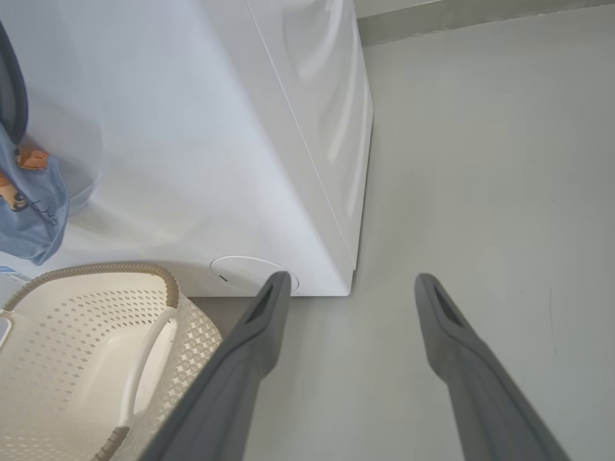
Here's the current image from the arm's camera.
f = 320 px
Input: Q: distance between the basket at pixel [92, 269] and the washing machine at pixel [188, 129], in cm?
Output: 30.2 cm
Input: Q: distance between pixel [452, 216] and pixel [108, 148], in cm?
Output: 40.6 cm
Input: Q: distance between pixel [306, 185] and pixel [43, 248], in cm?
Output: 24.4 cm
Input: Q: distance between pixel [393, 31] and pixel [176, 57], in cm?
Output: 74.3 cm
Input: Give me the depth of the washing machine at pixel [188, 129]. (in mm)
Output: 219 mm
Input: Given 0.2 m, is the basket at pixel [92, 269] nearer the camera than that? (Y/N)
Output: N
